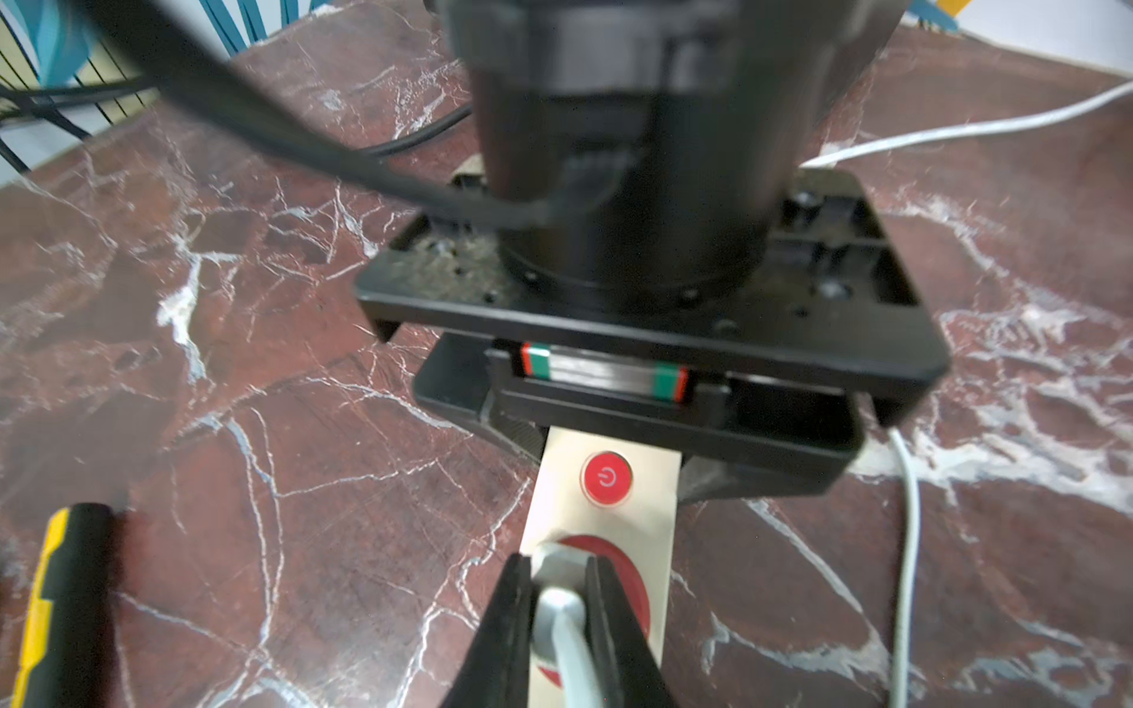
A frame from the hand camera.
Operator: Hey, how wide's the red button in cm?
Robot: approximately 1.7 cm
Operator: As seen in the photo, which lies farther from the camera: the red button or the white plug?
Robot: the red button
